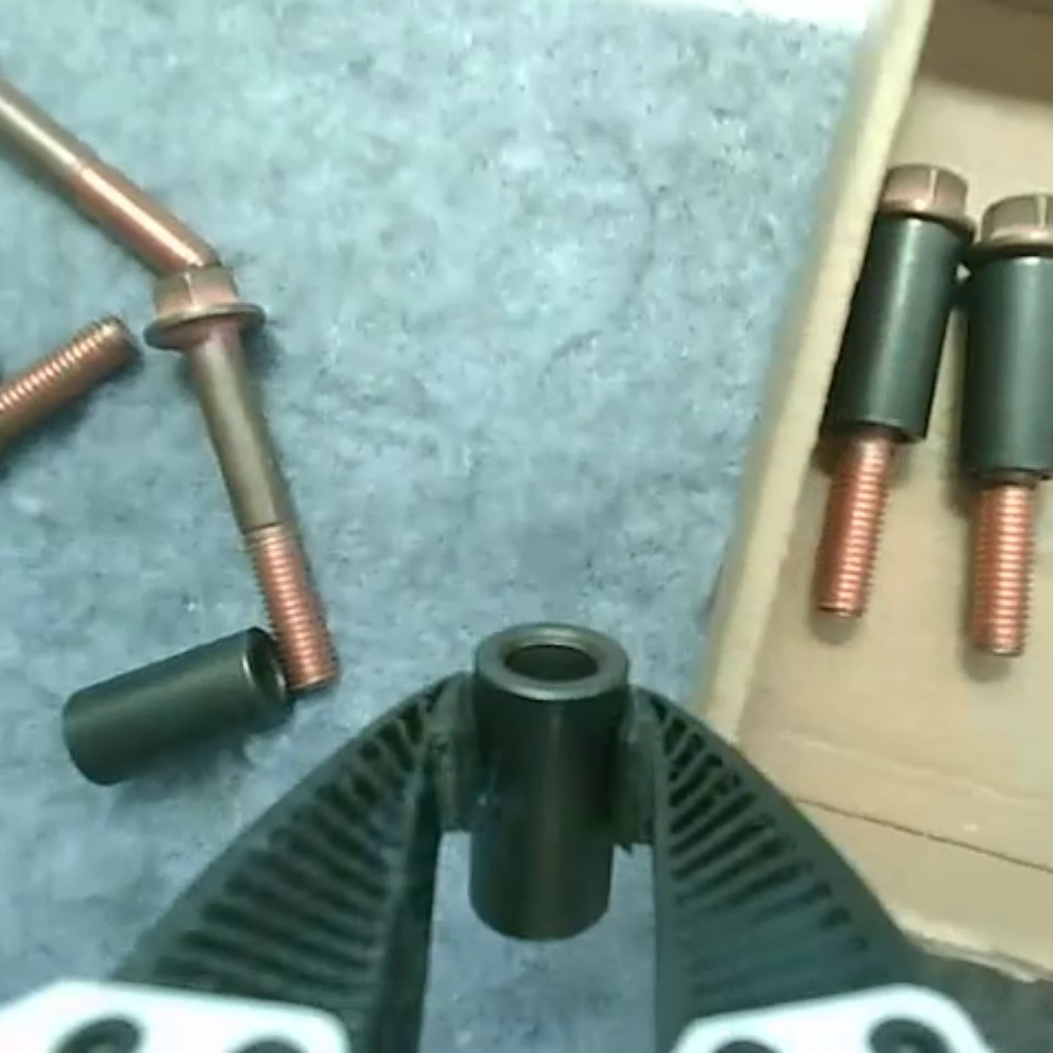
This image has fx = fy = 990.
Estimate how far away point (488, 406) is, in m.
0.183
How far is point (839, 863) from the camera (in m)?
0.091
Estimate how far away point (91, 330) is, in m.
0.181
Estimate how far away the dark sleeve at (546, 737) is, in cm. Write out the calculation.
True span ≈ 3.8 cm
Endpoints: (531, 940), (555, 625)
Span in pixels = √((555 - 531)² + (940 - 625)²) = 316 px
Depth = focal length × true span / span in pixels = 990 × 3.8 / 316 = 11.9 cm
